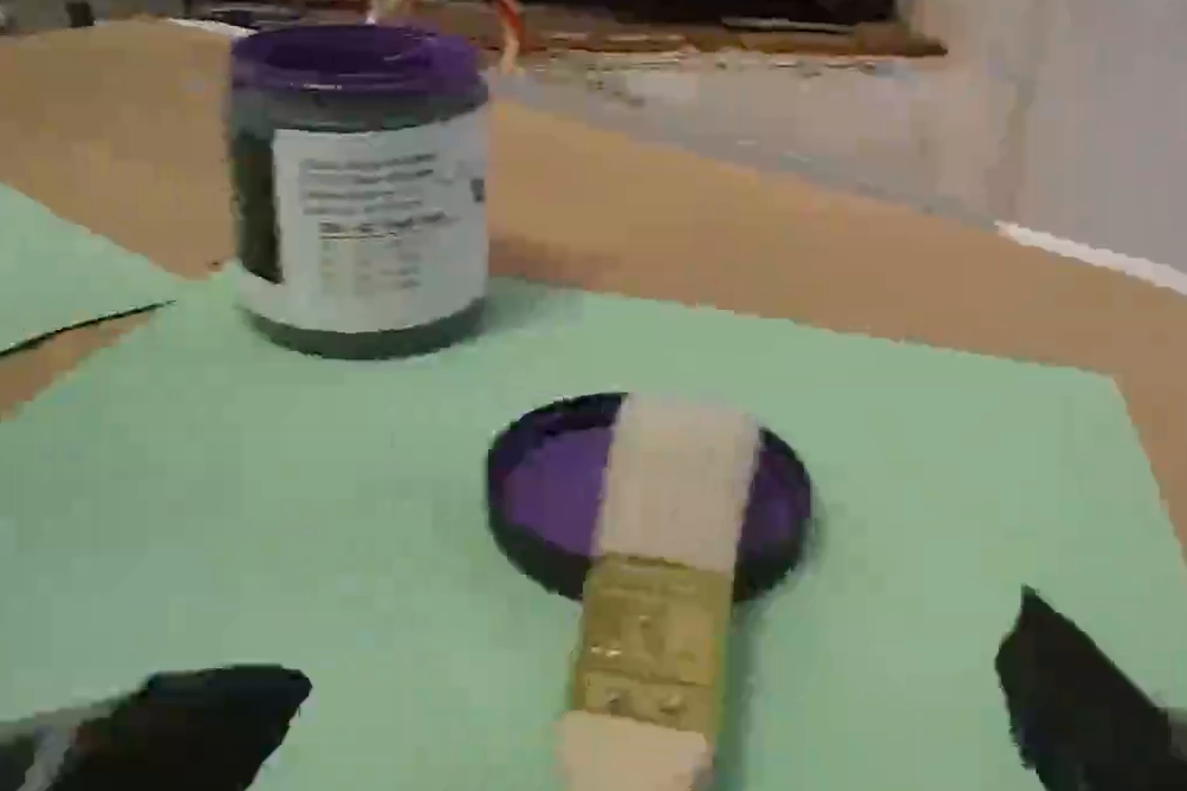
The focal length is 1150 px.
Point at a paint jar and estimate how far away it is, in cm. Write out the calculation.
Position in the image: (358, 123)
Edge pixels: (232, 190), (485, 190)
Apparent size = 485 − 232 = 253 px
Real size ≈ 6.7 cm
Depth = focal length × real size / apparent size = 1150 × 6.7 / 253 = 30.5 cm
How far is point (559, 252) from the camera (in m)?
0.395
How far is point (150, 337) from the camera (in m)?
0.316
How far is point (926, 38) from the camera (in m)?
1.839
